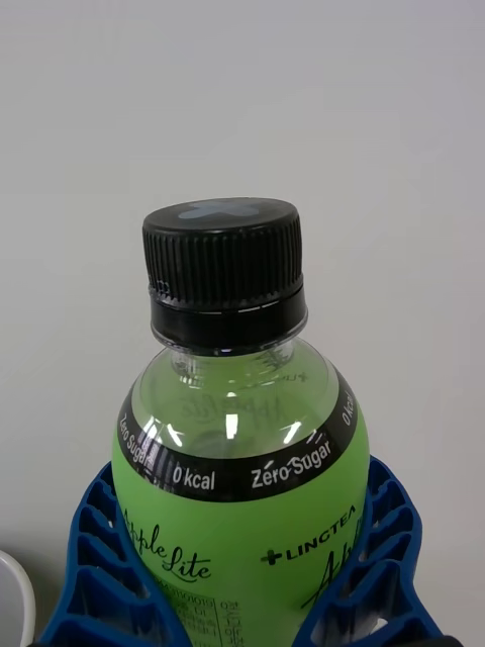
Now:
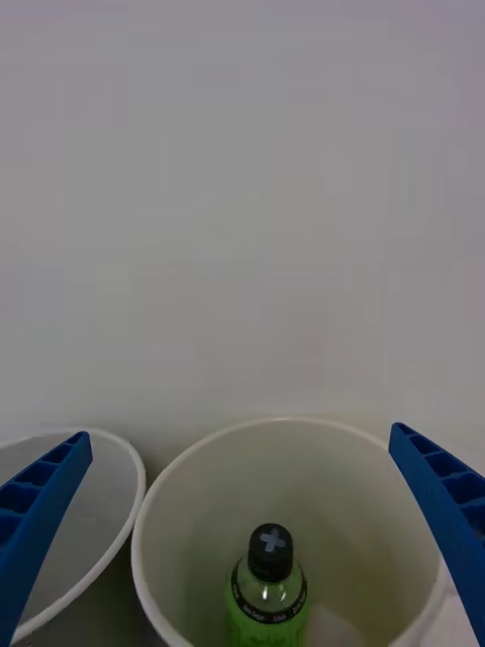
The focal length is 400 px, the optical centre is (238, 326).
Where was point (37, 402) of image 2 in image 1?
out of view
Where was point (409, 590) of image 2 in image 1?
out of view
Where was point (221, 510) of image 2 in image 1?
out of view
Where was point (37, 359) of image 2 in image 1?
out of view
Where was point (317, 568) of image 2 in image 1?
out of view
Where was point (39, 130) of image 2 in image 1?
out of view
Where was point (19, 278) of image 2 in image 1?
out of view
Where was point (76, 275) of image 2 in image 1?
out of view
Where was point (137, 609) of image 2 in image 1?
out of view
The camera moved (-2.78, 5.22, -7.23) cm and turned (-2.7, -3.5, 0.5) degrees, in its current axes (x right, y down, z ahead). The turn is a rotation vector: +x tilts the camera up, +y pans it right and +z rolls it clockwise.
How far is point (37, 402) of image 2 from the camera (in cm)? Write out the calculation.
In image 1: out of view, so can't triangulate
Estimated depth ≈ 40.0 cm
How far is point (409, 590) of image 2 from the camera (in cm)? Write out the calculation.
In image 1: out of view, so can't triangulate
Estimated depth ≈ 26.6 cm
